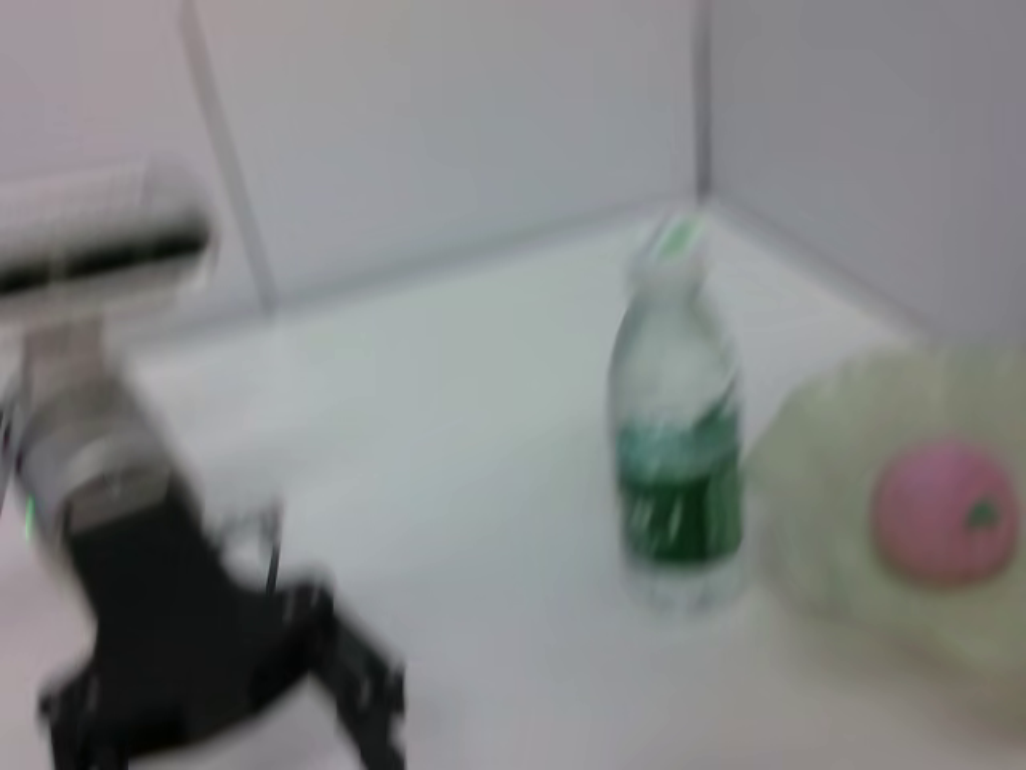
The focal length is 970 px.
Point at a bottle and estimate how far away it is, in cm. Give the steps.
Position in the image: (677, 466)
Edge pixels: (610, 415), (741, 405)
Size in the image = sqrt((741 - 610)^2 + (415 - 405)^2) = 131 px
Physical size: about 5.8 cm
Distance = focal length * physical size / size in the image = 970 * 5.8 / 131 = 42.9 cm
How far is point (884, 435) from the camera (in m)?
0.511
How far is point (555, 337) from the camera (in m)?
0.722
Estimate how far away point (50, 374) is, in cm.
40.2
